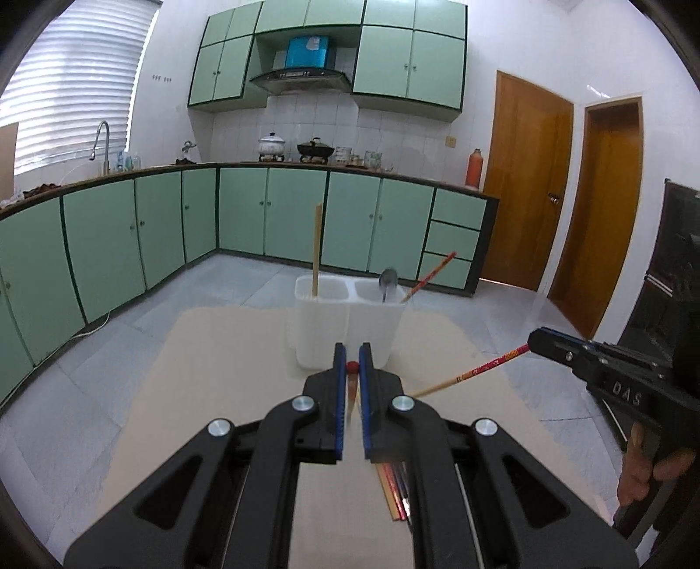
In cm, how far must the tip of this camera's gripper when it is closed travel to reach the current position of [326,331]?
23.0

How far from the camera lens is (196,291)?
5.009 feet

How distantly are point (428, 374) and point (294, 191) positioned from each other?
5.767ft

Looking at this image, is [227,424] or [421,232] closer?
[227,424]

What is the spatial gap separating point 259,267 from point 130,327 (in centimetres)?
110.1

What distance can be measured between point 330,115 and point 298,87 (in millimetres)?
406

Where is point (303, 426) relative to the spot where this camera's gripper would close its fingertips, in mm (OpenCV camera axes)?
(-14, 7, -58)

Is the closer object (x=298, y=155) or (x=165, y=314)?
(x=165, y=314)

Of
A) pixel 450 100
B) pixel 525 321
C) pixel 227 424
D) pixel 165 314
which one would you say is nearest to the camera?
pixel 227 424

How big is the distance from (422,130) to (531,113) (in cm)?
112.4

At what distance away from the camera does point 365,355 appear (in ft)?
0.374

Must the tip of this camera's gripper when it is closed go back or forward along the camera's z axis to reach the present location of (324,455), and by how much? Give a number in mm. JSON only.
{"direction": "back", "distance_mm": 66}

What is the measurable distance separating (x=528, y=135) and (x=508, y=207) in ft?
2.463

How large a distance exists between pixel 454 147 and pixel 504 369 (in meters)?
1.828

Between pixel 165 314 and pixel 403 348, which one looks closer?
pixel 403 348

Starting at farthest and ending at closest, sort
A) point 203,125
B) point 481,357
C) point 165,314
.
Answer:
point 203,125, point 165,314, point 481,357

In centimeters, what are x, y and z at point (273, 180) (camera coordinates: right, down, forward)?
(-58.6, -79.1, 183.9)

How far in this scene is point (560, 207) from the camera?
1.969 metres

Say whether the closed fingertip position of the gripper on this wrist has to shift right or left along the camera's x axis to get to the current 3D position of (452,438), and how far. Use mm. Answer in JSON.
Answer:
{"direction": "right", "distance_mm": 30}

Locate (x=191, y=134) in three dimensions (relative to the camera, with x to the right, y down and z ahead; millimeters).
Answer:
(-1552, -1479, 1948)

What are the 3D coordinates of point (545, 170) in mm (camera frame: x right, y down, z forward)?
(1815, -1100, 1867)

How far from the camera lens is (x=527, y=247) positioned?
221.5 cm

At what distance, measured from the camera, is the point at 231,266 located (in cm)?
195.6

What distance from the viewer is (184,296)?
144.1 centimetres

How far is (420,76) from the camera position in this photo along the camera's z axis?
4.687ft

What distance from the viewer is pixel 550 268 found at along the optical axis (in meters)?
2.217

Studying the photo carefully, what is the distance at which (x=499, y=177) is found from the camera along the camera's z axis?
6.599 feet
